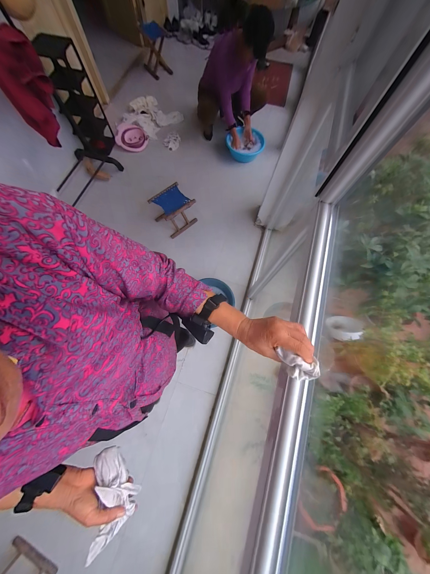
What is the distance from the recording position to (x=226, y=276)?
163.9 centimetres

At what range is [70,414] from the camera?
0.24 meters

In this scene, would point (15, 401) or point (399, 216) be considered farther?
point (399, 216)

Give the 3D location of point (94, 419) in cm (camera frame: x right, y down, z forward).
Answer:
(-19.1, 20.9, 30.6)

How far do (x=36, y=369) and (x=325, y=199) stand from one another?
2.133 feet

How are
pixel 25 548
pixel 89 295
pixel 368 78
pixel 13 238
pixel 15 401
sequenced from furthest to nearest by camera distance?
pixel 25 548
pixel 368 78
pixel 89 295
pixel 13 238
pixel 15 401

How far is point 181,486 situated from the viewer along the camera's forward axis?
1266 mm

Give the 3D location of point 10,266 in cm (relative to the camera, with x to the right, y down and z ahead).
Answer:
(-18.7, -1.9, 17.7)

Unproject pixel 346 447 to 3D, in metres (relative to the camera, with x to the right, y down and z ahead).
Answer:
(0.901, 1.098, 1.323)

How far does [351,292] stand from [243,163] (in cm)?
172.3

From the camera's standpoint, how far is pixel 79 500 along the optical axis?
0.36 m

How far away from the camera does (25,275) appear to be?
0.19m

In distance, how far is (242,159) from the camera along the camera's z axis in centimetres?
203.5

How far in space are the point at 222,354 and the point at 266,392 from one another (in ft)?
1.23

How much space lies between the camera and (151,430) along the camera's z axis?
1234 mm

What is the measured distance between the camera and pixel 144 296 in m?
0.38

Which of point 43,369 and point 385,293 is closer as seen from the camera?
point 43,369

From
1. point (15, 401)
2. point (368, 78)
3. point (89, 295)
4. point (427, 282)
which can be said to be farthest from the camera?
point (427, 282)

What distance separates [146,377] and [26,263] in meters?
0.32

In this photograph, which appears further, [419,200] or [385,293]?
[419,200]

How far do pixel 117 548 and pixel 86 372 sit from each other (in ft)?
6.63

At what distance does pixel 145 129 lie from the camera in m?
2.05

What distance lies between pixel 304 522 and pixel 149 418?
3.606 ft
